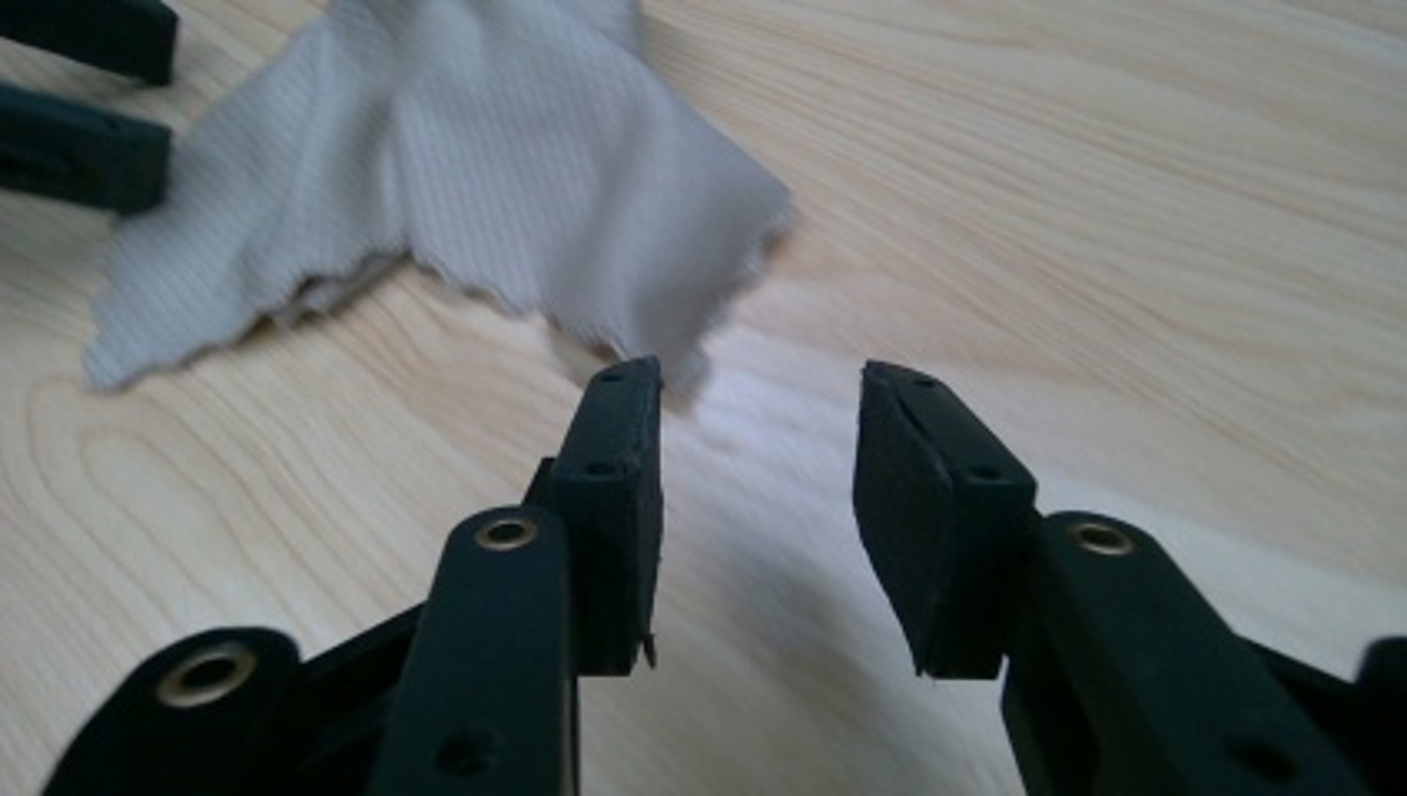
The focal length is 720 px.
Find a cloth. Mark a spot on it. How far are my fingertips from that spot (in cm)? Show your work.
Where the fingertips would meet: at (758, 453), depth ≈ 11.2 cm
Cloth: at (462, 134), depth ≈ 17.2 cm
Ahead = object depth − fingertip depth = 17.2 − 11.2 = 6.0 cm
Right of the fingertips ≈ -6.6 cm
Down from the fingertips ≈ -7.2 cm
Straight-line distance = √(ahead² + right² + down²) = √(6.0² + (-6.6)² + (-7.2)²) = 11.5 cm
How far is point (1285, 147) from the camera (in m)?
0.174
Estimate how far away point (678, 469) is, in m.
0.140
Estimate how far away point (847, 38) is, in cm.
20.4
